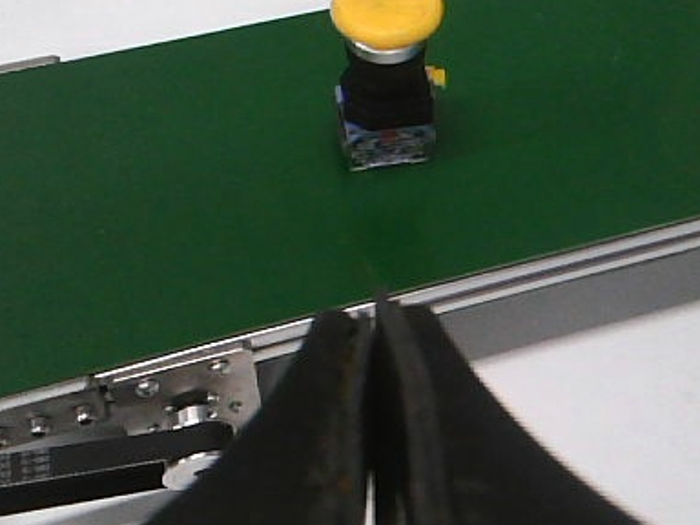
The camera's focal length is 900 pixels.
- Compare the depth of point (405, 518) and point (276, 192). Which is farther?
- Point (276, 192).
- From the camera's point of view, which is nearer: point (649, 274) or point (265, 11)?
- Point (649, 274).
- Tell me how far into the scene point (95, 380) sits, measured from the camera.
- ~30.6 cm.
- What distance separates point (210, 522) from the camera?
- ~6.9 cm.
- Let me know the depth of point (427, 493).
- ~7.4 cm.
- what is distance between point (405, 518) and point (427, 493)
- ~1.7 cm.
